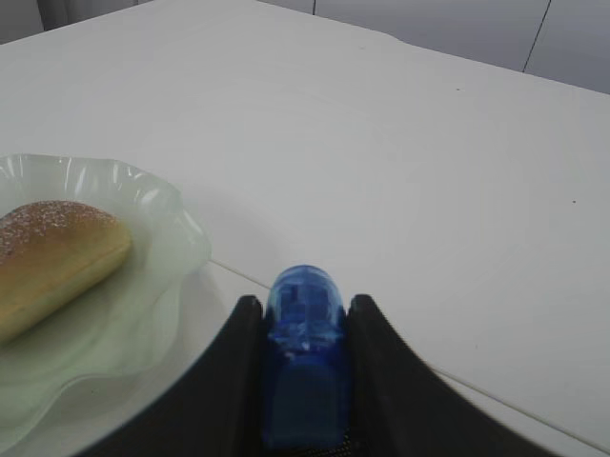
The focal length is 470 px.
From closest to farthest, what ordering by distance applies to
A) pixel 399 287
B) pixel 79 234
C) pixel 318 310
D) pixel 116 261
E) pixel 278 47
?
1. pixel 318 310
2. pixel 79 234
3. pixel 116 261
4. pixel 399 287
5. pixel 278 47

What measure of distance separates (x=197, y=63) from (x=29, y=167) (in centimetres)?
35.6

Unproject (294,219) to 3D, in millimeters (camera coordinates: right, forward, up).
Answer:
(-10, 401, -8)

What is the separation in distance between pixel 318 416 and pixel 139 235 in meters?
0.268

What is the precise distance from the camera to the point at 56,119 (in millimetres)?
502

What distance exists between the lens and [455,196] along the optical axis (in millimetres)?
445

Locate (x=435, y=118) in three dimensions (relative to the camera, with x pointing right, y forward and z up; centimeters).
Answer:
(15.6, 57.1, 11.2)

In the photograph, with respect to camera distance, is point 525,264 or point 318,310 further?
point 525,264

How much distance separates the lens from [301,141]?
50.7 centimetres

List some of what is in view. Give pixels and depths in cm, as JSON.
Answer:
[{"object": "blue pencil sharpener", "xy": [303, 359], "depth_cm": 9.5}]

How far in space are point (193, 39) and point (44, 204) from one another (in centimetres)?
51.1

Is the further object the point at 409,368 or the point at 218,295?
the point at 218,295

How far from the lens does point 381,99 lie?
0.605 metres

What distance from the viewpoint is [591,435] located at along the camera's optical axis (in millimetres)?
267

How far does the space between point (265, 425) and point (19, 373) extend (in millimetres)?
232

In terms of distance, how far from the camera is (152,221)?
0.334 m

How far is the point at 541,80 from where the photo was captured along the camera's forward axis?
696mm

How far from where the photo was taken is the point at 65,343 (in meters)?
0.286
